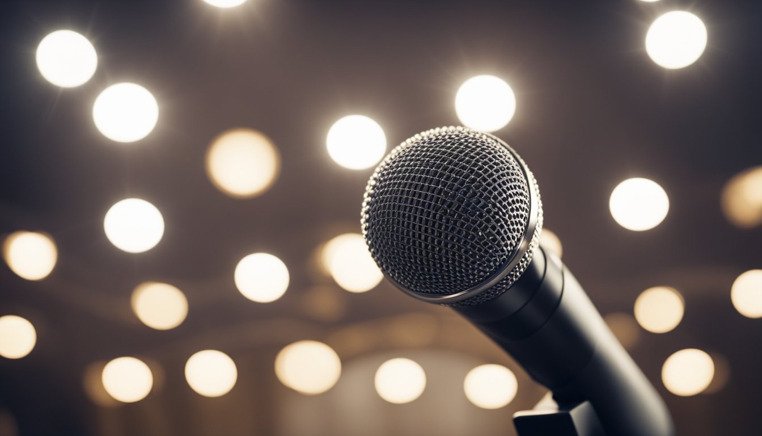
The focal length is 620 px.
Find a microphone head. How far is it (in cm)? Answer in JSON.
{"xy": [452, 217], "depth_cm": 17.0}
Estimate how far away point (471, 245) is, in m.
0.170
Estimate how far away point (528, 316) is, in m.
0.189
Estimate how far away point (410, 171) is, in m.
0.178
